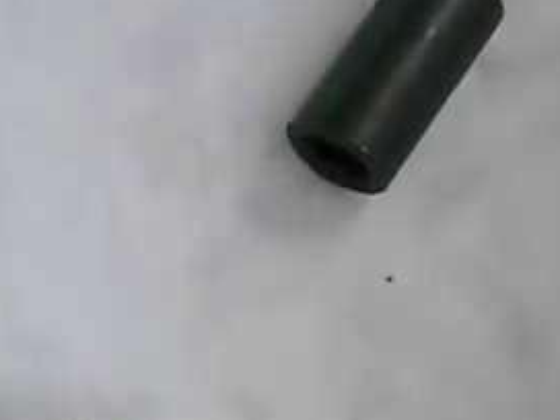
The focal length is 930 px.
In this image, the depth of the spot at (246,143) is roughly 0.159 meters.
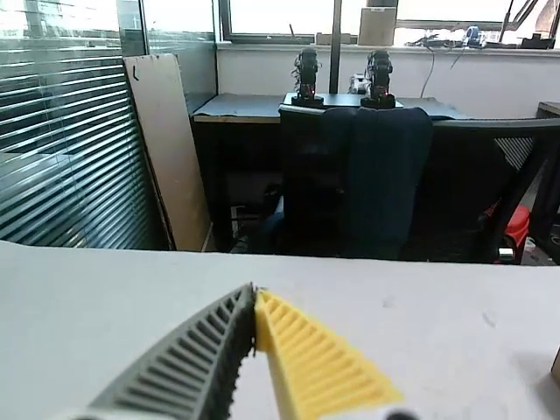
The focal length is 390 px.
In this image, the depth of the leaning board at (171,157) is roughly 1.281 meters.
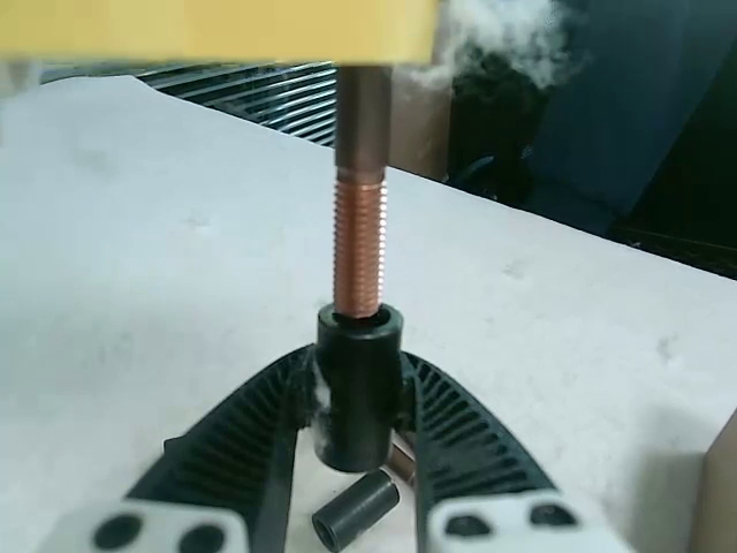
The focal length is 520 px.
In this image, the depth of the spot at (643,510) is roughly 0.238 meters.
